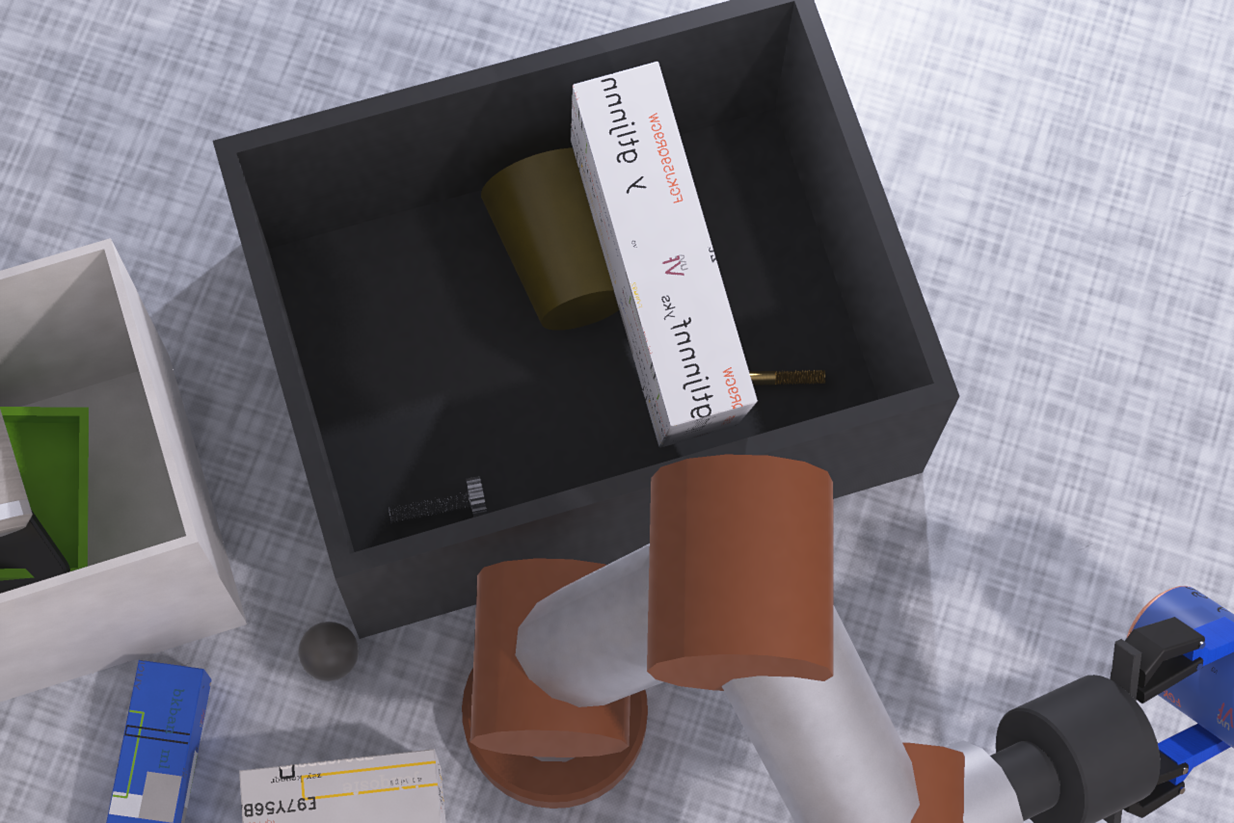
Question: how far away is the ball near (328, 651) from the camera in this shot
Use m. Round it.
Answer: Approximately 1.6m

Question: Find the real distance, not the image one, between the ball near (328, 651) and the box near (659, 255). Use m. Round it.
Answer: Approximately 0.3m

Question: Estimate how far from the lens the box near (659, 255) is. Use m. Round it.
Answer: Approximately 1.5m

Question: Depth reading at the bolt near (787, 377) (m)? Round it.
Answer: Approximately 1.7m

